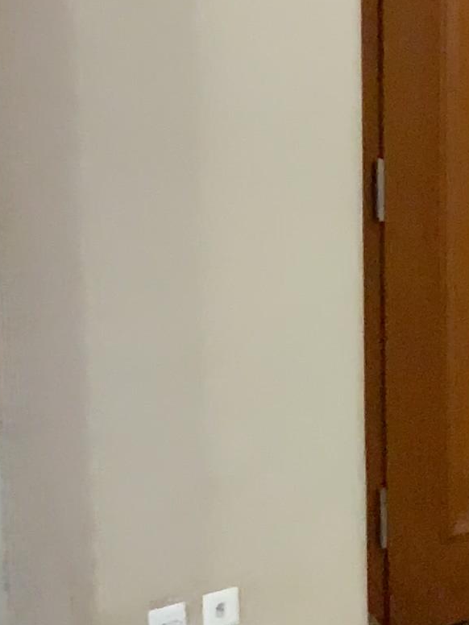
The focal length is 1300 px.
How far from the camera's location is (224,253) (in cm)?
275

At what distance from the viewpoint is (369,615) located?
310 cm

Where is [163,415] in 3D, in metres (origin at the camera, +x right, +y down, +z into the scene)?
(-0.15, 0.22, 2.75)

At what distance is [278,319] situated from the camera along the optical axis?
2839 millimetres

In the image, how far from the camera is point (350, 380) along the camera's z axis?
295cm

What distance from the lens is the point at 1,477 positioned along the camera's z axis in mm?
2521

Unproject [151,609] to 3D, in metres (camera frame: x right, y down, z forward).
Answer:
(-0.17, 0.63, 2.81)

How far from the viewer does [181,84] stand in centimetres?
265

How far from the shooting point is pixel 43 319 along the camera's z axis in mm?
2589

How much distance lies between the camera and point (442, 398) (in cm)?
349

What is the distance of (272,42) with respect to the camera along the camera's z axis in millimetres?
2722
